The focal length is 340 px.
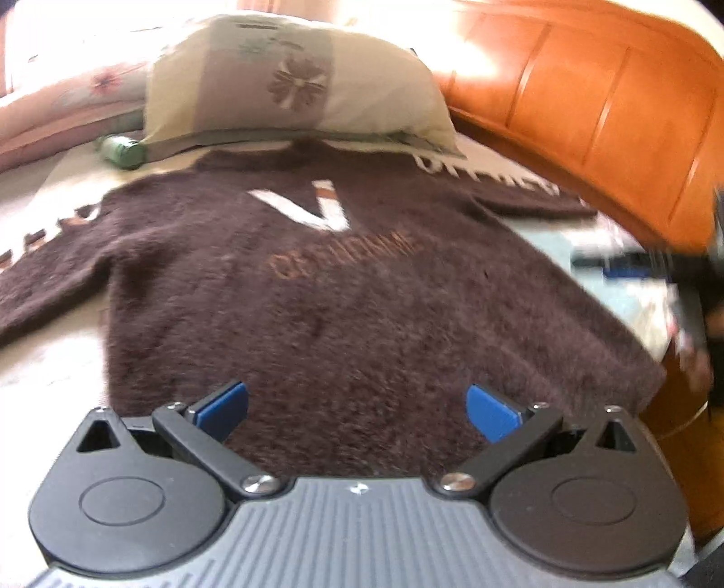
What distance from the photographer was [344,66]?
522 millimetres

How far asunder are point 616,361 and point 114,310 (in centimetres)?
41.8

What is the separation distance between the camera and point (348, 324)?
23.0 cm

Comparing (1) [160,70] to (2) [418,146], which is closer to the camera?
(1) [160,70]

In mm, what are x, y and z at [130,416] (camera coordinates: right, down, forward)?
(-126, 61, 145)

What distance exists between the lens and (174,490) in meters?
0.051

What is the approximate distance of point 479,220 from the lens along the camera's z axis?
387 millimetres

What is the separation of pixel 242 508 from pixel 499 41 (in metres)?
1.180

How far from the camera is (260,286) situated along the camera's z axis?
24.4cm

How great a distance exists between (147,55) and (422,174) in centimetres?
67.2

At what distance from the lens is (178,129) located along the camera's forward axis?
17.62 inches

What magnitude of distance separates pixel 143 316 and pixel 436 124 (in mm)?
691

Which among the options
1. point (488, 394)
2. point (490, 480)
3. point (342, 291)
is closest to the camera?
point (490, 480)

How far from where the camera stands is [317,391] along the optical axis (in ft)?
0.612

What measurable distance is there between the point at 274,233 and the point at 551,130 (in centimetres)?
80.5

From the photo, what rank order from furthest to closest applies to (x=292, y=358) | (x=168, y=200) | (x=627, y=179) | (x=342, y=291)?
(x=627, y=179), (x=168, y=200), (x=342, y=291), (x=292, y=358)

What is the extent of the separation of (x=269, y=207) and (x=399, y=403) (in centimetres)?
24.8

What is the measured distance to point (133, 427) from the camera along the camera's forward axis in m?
0.079

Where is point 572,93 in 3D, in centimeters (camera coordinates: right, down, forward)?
(54.5, -54.3, 60.5)

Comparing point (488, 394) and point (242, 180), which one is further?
point (242, 180)

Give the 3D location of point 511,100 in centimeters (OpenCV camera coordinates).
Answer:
(43.6, -59.4, 77.0)

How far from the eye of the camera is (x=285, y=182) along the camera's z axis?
38.7cm

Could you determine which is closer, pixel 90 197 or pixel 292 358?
pixel 292 358
